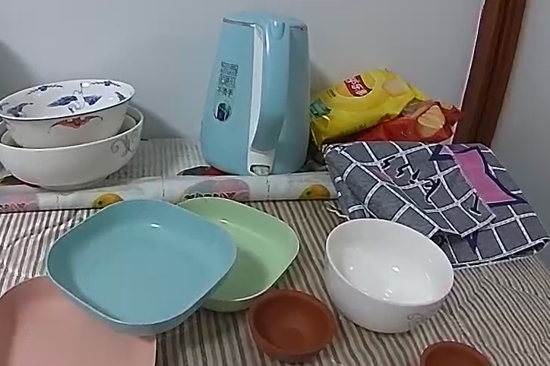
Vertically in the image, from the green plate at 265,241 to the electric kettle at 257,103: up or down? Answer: up
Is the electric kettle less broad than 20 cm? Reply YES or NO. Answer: YES
